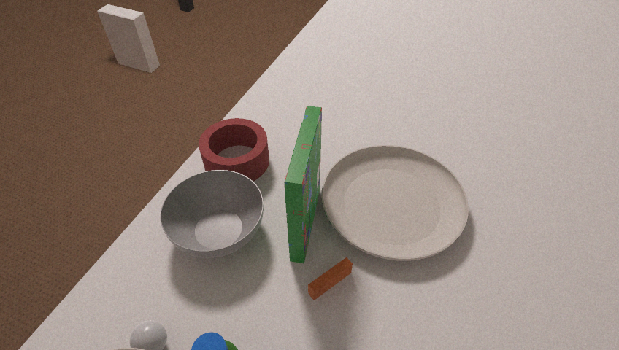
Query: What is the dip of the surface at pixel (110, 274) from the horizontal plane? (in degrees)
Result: 0°.
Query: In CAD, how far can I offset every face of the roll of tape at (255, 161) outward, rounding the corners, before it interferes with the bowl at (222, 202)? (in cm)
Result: 1.5 centimetres.
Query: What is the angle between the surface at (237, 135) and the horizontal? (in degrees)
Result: 90°.
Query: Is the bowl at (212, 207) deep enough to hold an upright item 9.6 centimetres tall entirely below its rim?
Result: No.
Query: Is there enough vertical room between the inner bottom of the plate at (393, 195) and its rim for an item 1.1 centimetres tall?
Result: Yes.
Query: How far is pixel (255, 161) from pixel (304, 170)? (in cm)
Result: 19.8 centimetres.
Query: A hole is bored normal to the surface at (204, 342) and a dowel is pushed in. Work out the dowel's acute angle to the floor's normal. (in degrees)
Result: 0°.
